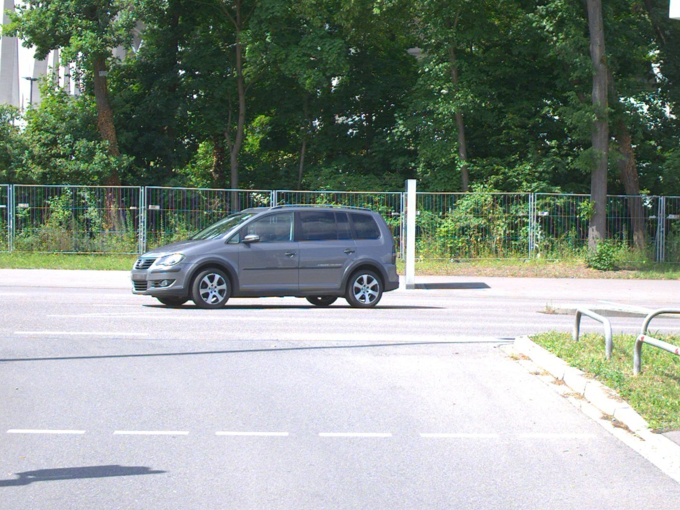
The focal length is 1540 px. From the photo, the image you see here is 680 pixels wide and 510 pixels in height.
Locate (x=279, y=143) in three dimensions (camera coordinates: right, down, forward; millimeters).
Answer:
(-1902, -3479, 48266)

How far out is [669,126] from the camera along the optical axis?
143ft

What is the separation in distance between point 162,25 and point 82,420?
35.2 m

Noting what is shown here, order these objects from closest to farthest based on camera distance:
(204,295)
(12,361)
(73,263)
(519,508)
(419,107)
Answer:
(519,508) < (12,361) < (204,295) < (73,263) < (419,107)

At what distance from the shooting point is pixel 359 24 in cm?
4261

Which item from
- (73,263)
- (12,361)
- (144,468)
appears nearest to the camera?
(144,468)

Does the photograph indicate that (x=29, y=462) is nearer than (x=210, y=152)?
Yes

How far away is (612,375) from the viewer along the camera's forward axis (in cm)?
1295

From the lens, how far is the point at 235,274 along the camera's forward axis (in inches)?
942

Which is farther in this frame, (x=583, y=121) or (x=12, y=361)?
(x=583, y=121)

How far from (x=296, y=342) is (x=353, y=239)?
808cm

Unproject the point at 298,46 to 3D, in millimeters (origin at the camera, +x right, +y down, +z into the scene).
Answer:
(-1200, -6039, 44777)

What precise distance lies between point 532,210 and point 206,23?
1152 centimetres

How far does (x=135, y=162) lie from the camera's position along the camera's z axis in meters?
42.7

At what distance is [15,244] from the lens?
1647 inches

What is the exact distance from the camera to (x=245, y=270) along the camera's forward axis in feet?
78.6

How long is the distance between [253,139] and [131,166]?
13.6 feet

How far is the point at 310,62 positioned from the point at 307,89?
3.47 m

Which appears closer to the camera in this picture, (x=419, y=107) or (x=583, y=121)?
(x=583, y=121)

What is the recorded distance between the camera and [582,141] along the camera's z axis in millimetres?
42887

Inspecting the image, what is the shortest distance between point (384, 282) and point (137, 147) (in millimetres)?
22083

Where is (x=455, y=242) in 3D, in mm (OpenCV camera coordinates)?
(3139, -328, 41776)

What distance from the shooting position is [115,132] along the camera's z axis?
43707mm
